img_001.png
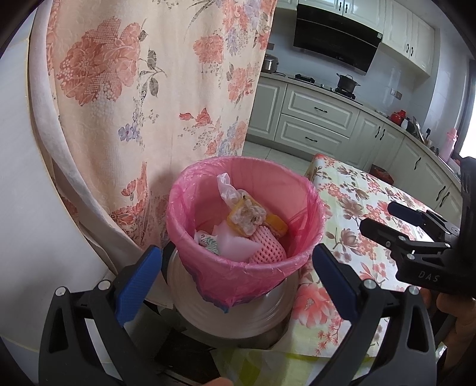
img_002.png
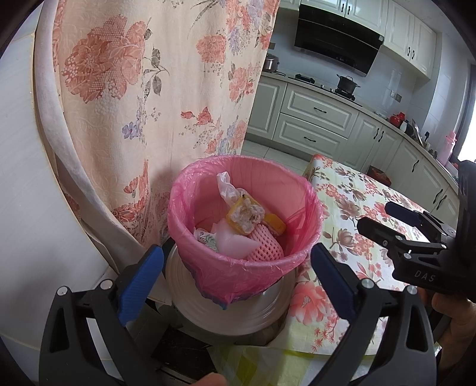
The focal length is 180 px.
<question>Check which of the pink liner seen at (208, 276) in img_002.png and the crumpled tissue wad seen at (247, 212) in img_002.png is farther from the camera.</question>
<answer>That's the crumpled tissue wad.</answer>
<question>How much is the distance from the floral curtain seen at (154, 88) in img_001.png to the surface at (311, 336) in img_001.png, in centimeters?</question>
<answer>42cm</answer>
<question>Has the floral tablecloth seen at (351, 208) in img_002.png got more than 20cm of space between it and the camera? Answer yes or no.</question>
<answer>yes</answer>
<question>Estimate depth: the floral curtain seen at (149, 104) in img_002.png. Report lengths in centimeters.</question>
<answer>Around 22cm.</answer>
